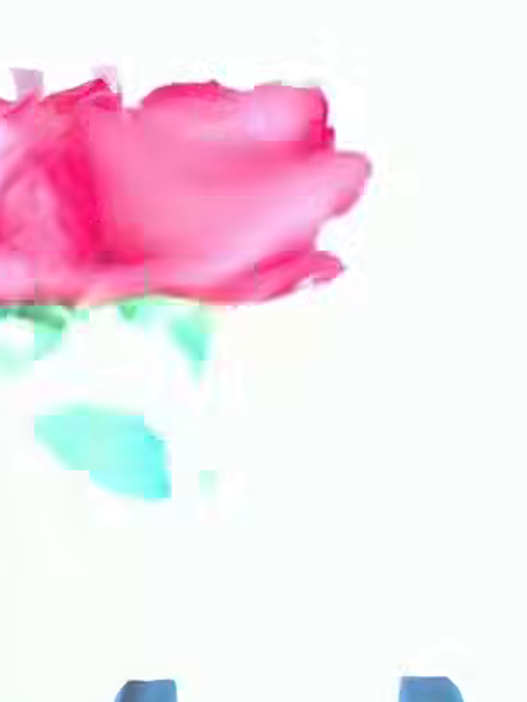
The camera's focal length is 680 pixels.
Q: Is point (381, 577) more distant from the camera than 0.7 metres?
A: No
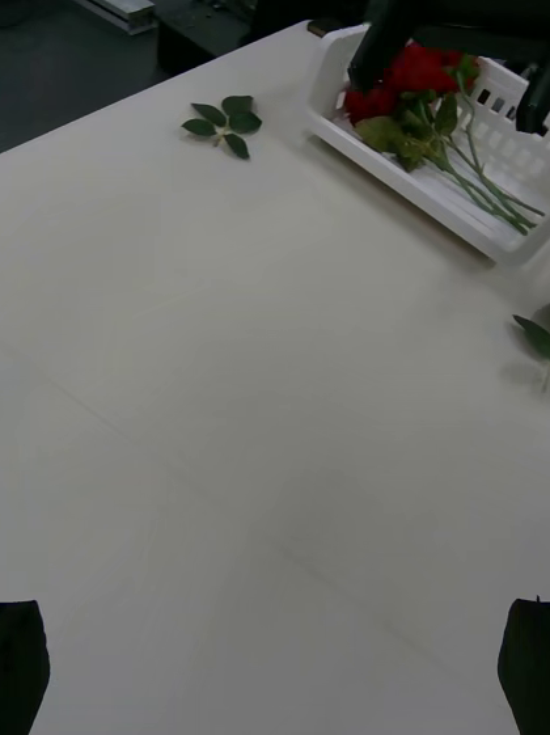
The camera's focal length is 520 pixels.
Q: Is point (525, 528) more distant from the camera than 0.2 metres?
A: Yes
